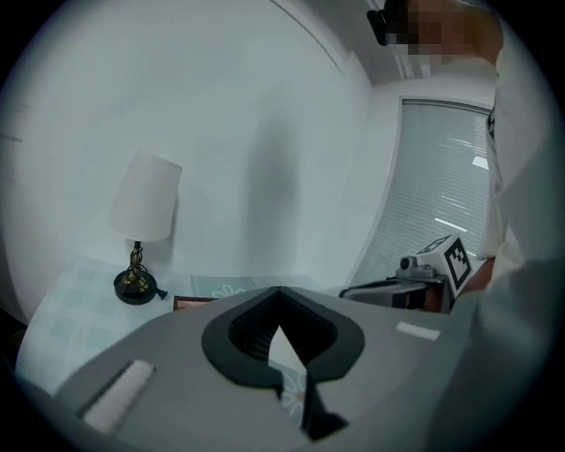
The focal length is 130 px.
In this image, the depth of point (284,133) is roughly 49.0cm.
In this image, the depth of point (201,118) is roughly 30.6cm.
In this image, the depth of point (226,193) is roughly 44.3cm.
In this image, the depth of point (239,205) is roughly 48.8cm.
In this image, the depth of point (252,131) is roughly 41.4cm.
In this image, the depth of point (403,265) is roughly 16.3cm.
